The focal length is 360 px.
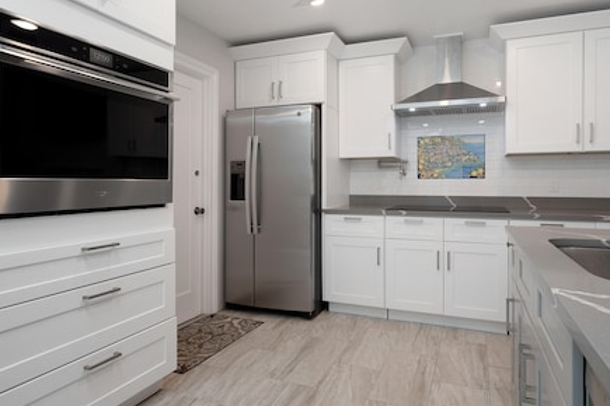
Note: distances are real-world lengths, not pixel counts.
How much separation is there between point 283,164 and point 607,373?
9.19ft

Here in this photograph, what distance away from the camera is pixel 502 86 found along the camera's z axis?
292 cm

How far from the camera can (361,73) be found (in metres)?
3.20

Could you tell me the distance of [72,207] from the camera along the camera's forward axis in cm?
160

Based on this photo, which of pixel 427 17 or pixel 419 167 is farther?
pixel 419 167

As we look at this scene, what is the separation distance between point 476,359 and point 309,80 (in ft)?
8.17

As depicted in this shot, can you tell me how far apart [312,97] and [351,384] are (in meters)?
2.22

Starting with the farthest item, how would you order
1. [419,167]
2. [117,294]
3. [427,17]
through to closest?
[419,167] → [427,17] → [117,294]

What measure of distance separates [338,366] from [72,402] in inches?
52.9

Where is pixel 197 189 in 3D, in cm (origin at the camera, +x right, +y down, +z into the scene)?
(-89, -13, 320)

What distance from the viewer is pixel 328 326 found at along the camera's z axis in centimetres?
293

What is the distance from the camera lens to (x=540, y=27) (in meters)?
2.51

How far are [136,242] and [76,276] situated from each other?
284 millimetres

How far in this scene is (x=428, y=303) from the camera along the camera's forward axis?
2812 mm

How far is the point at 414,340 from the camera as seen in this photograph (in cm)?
260

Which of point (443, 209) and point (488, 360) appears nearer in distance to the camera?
point (488, 360)

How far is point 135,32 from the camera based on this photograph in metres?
1.81

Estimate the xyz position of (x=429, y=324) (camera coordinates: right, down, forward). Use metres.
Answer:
(1.03, 0.98, 2.88)

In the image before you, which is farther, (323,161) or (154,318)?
(323,161)

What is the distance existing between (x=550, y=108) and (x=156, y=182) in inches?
110

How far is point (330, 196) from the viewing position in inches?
127

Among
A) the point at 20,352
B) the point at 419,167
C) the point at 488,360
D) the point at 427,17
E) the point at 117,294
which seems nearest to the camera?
the point at 20,352

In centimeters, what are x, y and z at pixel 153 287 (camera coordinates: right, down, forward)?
(-75, 42, 197)
